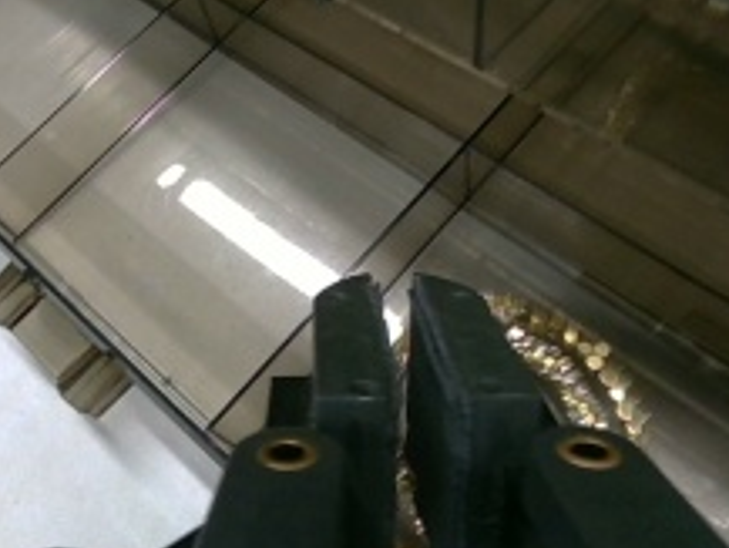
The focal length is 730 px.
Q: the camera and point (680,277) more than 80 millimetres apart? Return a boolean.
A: true
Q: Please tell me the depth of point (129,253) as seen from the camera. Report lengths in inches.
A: Around 5.9 inches.
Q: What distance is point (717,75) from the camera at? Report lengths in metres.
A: It's 0.083 metres away.
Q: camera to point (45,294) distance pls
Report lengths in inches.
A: It's 5.0 inches away.
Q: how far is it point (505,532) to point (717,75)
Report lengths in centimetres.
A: I get 5.5 centimetres.
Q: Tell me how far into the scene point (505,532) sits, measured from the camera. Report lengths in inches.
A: I'd say 3.0 inches.
